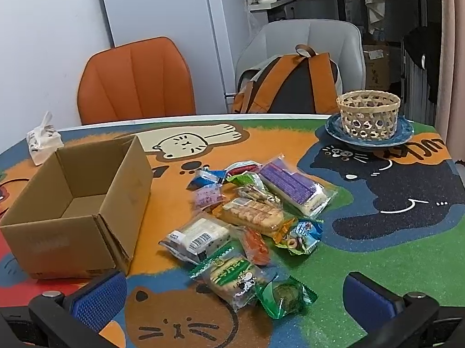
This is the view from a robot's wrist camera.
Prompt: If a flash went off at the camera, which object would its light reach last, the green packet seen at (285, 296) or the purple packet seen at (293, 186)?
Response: The purple packet

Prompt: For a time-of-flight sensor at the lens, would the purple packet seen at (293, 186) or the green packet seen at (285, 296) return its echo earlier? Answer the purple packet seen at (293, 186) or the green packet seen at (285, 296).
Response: The green packet

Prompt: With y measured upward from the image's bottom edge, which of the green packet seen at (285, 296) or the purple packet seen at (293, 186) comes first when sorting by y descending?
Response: The purple packet

